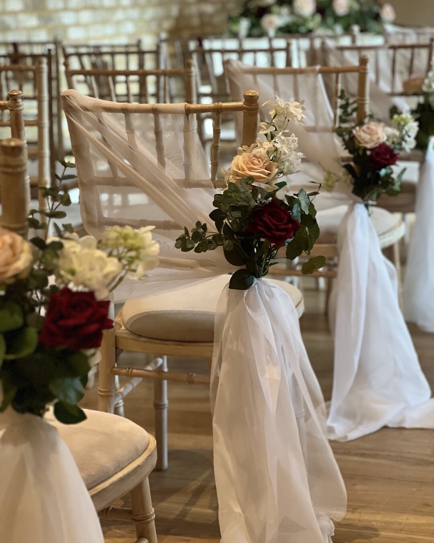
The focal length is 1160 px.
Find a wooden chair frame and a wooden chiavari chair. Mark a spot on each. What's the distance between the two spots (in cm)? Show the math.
Wooden chair frame: pixel (145, 344), depth ≈ 240.5 cm
Wooden chiavari chair: pixel (162, 302), depth ≈ 243.9 cm
Offset across the image ≈ 9.1 cm
Depth offset = 243.9 - 240.5 = 3.4 cm
Straight-line distance = sqrt(offset across the image^2 + depth offset^2) = sqrt(9.1^2 + 3.4^2) = 9.7 cm
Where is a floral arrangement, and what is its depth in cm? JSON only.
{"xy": [261, 206], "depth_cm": 216.1}
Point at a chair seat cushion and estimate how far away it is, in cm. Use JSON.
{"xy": [184, 311], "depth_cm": 239.7}
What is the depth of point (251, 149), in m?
2.194
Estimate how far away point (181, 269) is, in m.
2.330
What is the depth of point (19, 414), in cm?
180.3
